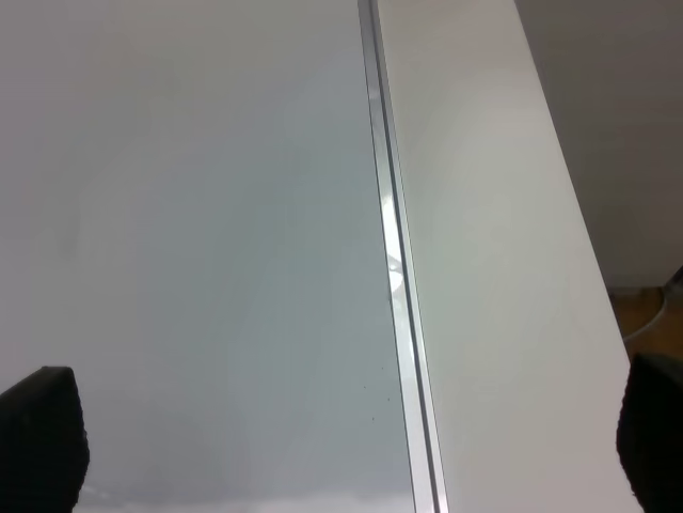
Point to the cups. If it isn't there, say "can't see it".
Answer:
can't see it
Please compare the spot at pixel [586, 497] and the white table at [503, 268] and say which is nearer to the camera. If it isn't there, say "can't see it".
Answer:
The spot at pixel [586, 497], by the look of it.
